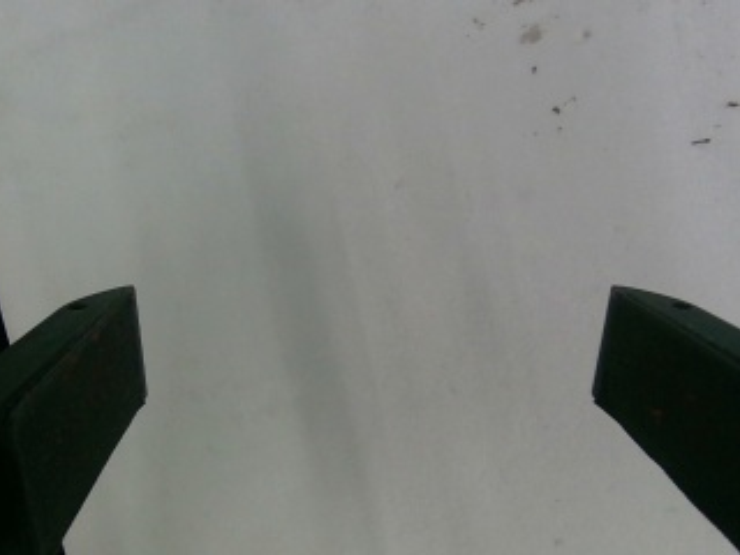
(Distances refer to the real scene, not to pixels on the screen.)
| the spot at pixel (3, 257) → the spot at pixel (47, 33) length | 74 mm. |
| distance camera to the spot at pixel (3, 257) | 157 mm. |
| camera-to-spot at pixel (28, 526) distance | 57 mm. |
